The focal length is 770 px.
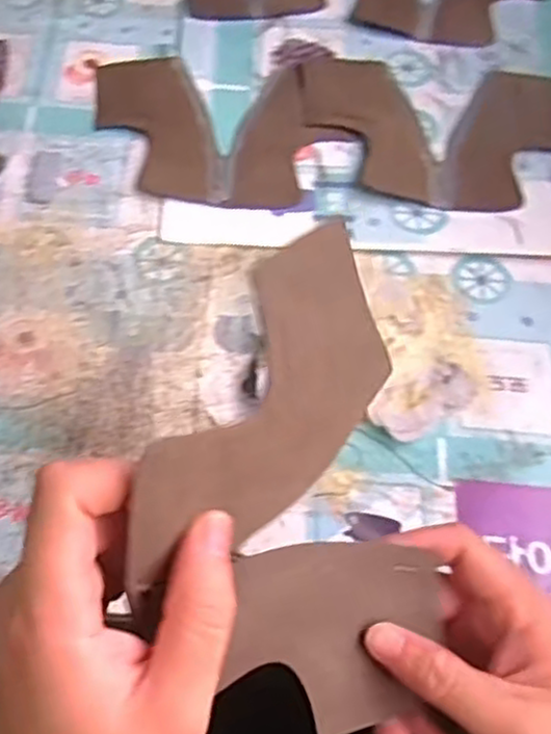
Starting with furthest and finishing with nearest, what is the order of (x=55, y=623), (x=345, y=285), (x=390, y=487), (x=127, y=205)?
(x=127, y=205)
(x=390, y=487)
(x=345, y=285)
(x=55, y=623)

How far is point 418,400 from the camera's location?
0.475 metres

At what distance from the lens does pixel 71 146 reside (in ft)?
1.885

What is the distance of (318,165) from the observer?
22.72 inches

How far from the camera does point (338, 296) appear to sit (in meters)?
0.311

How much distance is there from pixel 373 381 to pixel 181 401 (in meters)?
0.175

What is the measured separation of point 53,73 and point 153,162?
0.412ft

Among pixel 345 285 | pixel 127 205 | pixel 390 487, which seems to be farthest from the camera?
pixel 127 205

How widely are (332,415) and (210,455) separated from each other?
70mm

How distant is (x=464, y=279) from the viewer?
0.536 meters

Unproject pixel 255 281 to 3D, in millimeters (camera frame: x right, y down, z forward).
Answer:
(-8, -29, 270)

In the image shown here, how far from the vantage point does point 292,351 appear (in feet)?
0.933

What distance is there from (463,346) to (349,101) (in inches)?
8.55

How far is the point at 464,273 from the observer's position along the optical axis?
21.17 inches

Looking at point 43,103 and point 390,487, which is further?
point 43,103

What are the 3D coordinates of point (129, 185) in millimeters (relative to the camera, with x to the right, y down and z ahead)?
(-105, -128, 558)

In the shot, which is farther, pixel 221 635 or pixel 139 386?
pixel 139 386

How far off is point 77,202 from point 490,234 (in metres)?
0.283

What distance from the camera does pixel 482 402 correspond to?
0.484 metres

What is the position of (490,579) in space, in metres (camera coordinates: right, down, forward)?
(0.090, 0.090, 0.330)

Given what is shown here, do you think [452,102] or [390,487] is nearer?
[390,487]

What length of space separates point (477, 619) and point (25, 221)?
389mm

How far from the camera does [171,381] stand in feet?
1.574
